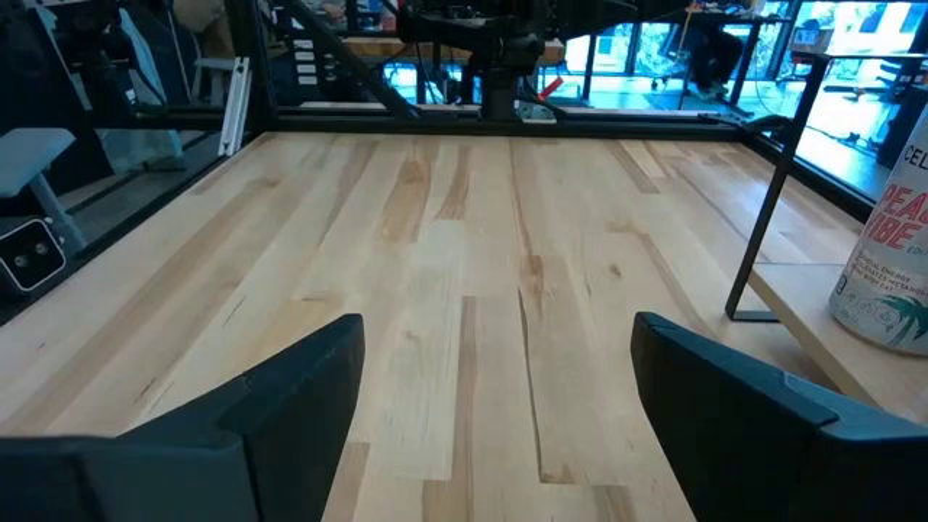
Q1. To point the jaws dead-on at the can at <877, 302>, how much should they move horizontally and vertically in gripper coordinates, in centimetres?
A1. 21.1 centimetres right / 5.3 centimetres down

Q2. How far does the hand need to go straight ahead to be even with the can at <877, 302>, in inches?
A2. 5.1 inches

